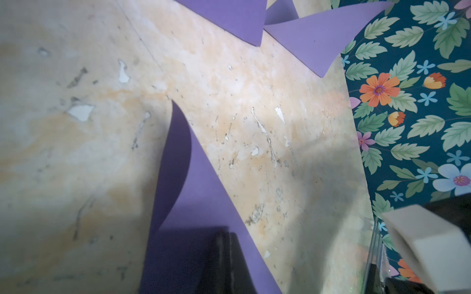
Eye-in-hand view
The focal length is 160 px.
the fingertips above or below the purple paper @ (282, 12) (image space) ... below
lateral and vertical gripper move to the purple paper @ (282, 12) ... right 74 millimetres, up 141 millimetres
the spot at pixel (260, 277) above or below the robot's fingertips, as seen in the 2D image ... below
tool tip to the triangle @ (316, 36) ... 253 millimetres
